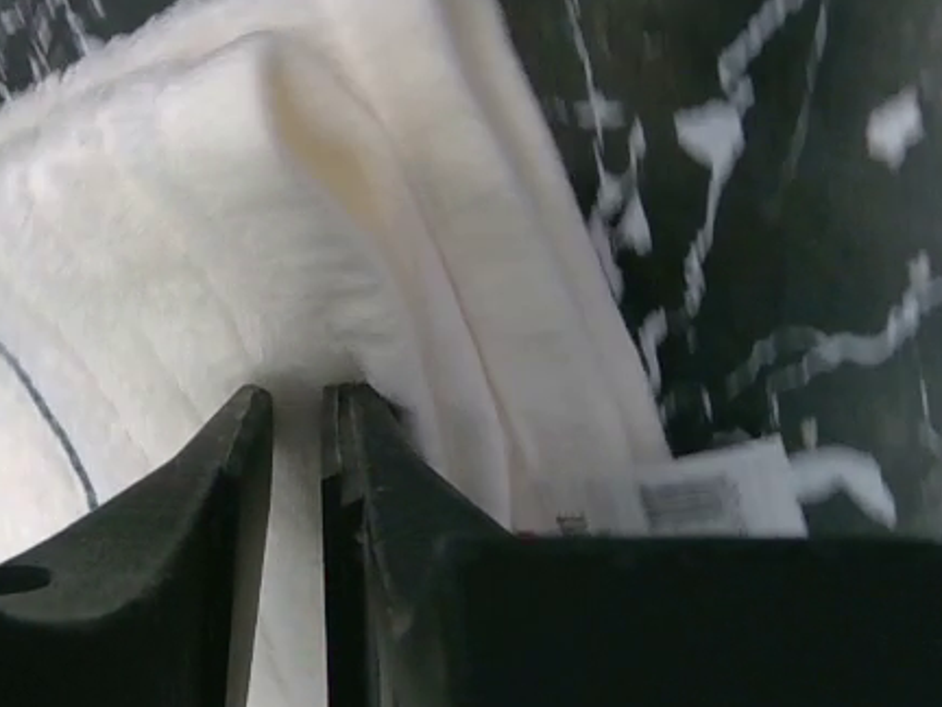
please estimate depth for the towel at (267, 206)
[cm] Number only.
13.7
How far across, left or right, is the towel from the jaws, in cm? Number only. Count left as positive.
+0.3
